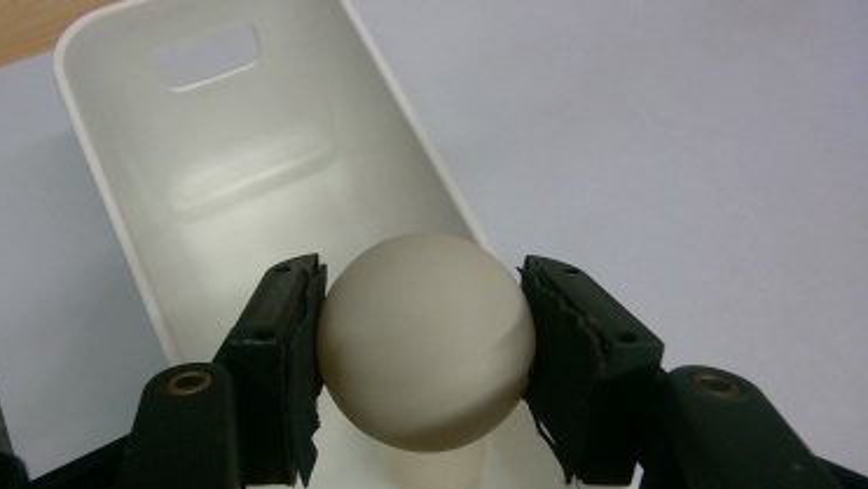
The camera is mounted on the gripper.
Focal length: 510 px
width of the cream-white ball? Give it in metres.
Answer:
0.039 m.
